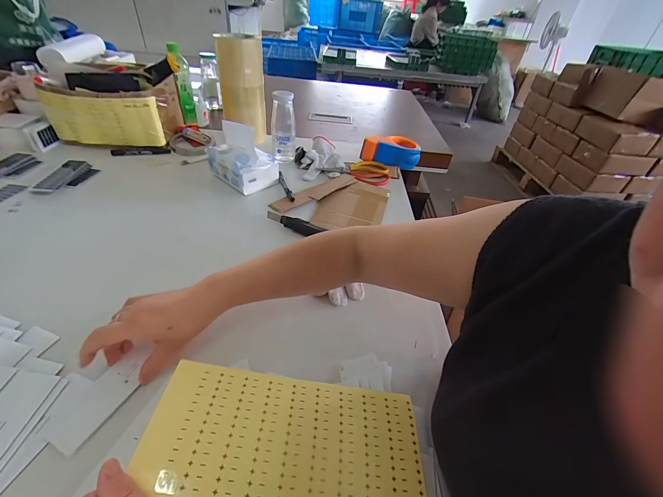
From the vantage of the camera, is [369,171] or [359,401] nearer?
[359,401]

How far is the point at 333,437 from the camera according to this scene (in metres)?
0.29

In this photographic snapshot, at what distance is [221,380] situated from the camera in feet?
1.04

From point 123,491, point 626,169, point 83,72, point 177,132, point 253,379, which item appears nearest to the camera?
point 123,491

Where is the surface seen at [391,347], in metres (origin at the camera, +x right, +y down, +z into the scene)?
(0.083, 0.137, 0.431)

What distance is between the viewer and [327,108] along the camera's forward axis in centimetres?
119.8

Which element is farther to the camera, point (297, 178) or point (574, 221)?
point (297, 178)

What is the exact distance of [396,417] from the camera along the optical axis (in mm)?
325

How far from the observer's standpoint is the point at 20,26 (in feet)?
3.30

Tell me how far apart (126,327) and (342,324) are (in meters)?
0.26

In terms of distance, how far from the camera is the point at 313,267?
40.1 centimetres

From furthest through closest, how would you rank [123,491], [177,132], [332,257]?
[177,132]
[332,257]
[123,491]

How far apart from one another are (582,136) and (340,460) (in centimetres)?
238.1

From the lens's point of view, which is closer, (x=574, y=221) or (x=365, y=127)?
(x=574, y=221)

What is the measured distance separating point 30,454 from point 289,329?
0.922 ft

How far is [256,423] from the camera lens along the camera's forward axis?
11.35 inches

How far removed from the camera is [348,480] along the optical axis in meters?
0.27

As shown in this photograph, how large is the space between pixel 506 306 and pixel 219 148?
0.66m

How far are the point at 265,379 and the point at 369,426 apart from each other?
115 millimetres

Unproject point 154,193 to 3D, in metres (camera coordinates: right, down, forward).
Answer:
(-0.382, -0.119, 0.676)

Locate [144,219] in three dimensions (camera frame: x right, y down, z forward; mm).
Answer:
(-385, -59, 645)

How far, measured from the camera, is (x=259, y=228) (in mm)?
616

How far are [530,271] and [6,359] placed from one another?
21.50 inches
